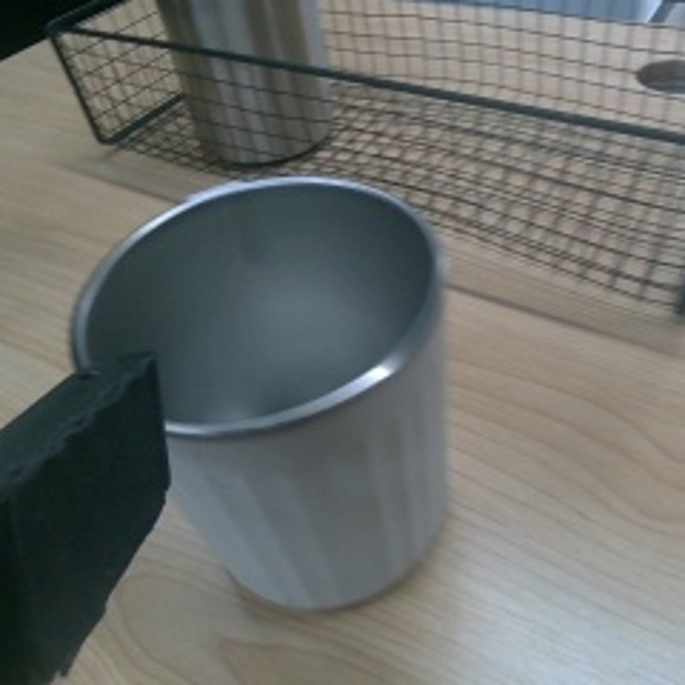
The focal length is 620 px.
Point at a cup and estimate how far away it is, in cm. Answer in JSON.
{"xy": [281, 386], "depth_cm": 20.3}
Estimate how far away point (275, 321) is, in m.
0.193
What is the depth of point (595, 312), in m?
0.265
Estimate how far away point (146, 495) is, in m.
0.082
